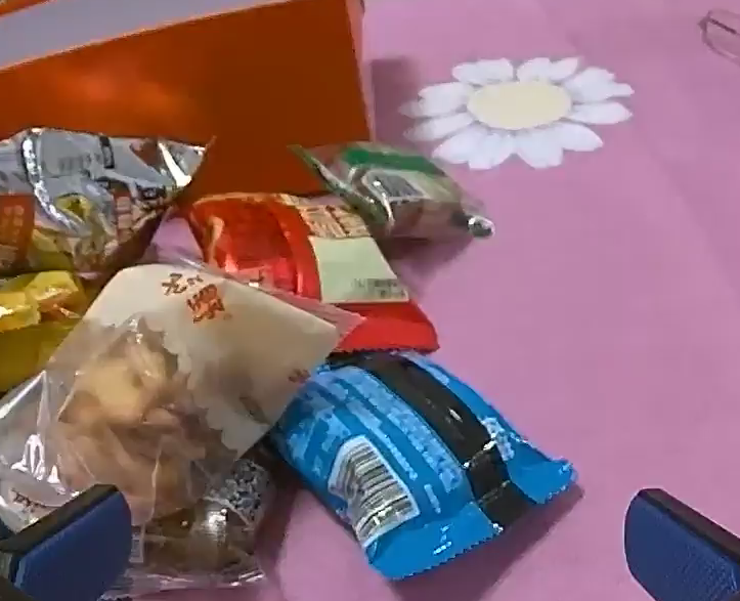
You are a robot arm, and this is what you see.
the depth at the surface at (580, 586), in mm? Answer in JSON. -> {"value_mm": 202}
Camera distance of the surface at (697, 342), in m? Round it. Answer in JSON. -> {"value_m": 0.27}
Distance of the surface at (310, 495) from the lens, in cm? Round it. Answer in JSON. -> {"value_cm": 24}
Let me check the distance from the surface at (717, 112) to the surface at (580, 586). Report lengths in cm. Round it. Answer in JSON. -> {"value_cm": 30}
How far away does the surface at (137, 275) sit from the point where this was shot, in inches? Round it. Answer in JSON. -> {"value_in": 9}
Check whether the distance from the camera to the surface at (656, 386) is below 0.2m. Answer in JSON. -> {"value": false}
